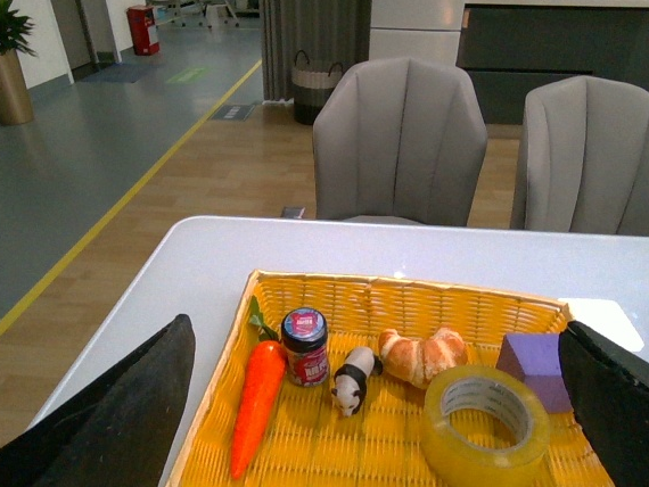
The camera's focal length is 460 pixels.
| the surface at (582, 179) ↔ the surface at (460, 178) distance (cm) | 30.1 |
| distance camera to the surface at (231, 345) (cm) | 46.7 |
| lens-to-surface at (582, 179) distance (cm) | 106.5 |
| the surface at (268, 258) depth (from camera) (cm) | 74.2 |
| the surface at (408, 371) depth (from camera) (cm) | 48.0 |
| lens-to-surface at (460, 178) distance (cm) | 104.2 |
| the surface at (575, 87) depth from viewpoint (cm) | 101.3 |
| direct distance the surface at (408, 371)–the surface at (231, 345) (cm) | 18.6 |
